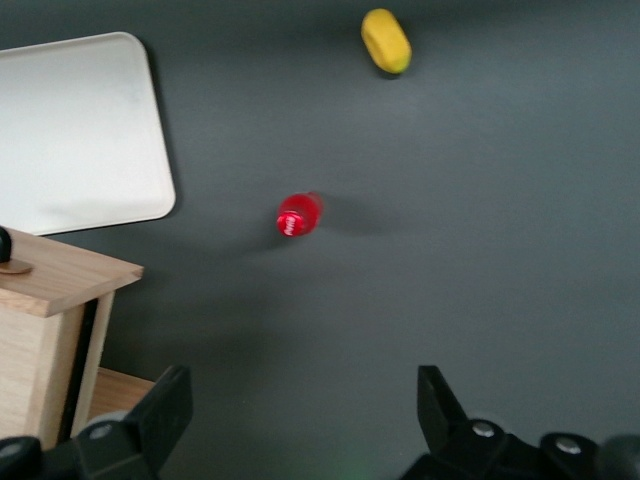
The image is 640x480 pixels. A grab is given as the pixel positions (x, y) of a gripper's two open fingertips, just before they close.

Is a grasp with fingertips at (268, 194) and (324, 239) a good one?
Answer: Yes

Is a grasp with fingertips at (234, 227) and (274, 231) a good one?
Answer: No

